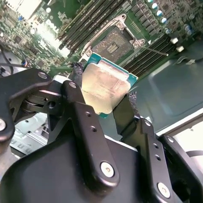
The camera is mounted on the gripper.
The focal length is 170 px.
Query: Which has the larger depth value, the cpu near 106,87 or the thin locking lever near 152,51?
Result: The thin locking lever sits farther back.
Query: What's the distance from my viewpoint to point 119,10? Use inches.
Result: I'd say 10.7 inches.
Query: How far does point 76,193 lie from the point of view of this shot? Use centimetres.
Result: Roughly 5.6 centimetres.
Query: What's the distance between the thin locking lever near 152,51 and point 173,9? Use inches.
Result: It's about 2.8 inches.
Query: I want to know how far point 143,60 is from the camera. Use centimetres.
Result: It's roughly 32.3 centimetres from the lens.
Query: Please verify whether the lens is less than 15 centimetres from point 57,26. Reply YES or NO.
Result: NO.
